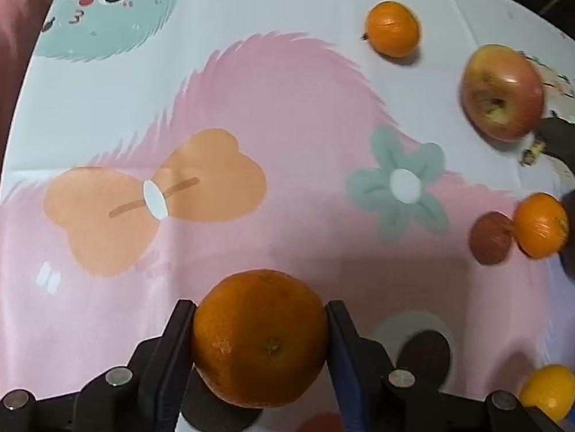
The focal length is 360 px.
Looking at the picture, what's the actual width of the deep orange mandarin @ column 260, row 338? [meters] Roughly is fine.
~0.04 m
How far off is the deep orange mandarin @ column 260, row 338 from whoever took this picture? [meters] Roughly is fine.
~0.10 m
